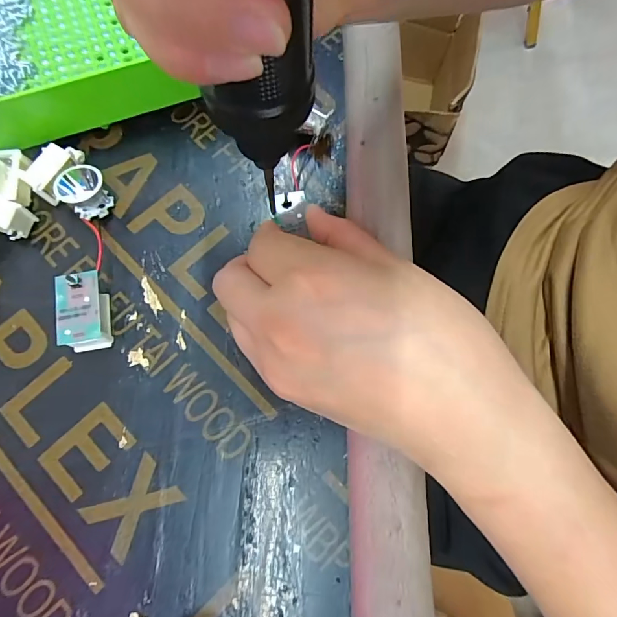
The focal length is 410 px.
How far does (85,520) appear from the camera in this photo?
0.584 feet

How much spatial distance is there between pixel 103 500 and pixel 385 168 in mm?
205

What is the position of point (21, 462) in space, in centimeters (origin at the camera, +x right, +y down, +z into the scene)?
(-12.7, 6.8, 18.4)

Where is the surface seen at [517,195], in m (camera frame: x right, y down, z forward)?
(0.173, -0.094, 0.343)

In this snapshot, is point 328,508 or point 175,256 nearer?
point 328,508

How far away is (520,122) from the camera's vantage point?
1.139 meters

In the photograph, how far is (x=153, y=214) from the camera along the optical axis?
217 mm

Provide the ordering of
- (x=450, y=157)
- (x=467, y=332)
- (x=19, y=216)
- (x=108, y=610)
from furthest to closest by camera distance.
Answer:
(x=450, y=157), (x=19, y=216), (x=108, y=610), (x=467, y=332)

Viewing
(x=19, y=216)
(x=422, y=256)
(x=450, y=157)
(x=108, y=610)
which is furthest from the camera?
(x=450, y=157)

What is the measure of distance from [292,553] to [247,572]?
0.065ft

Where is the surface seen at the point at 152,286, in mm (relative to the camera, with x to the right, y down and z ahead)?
(-78, -11, 207)

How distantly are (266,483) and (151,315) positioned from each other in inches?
3.78

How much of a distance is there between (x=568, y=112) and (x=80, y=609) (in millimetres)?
1396

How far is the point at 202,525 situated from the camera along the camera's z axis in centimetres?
17.9

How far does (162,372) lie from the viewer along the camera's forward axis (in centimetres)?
19.6

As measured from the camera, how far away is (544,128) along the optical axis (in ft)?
3.722

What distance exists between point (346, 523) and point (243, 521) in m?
0.045

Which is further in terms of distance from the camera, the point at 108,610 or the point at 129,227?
the point at 129,227

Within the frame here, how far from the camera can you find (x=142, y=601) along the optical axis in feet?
0.560

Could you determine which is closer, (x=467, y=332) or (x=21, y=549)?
(x=467, y=332)

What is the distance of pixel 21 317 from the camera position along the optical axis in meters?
0.201

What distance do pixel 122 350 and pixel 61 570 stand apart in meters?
0.094

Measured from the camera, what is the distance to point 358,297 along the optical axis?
0.134 meters
